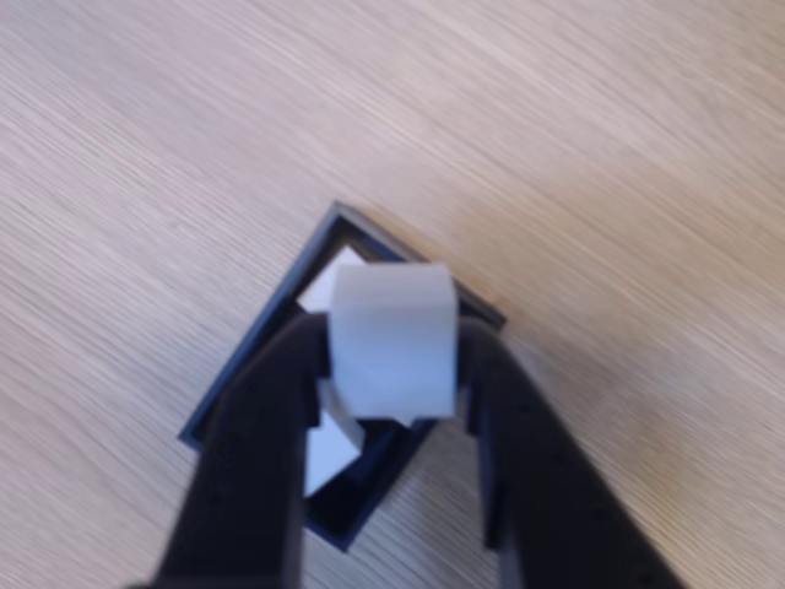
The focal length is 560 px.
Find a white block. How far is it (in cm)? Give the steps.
Pixel: (412, 362)
Endpoints: (330, 344), (456, 344)
Apparent span = 456 - 330 = 126 px
Physical span ≈ 2.7 cm
Distance from the camera = focal length · physical span / apparent span = 560 · 2.7 / 126 = 12.0 cm
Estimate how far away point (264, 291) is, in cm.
17.6
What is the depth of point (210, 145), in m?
0.18
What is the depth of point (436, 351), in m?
0.12
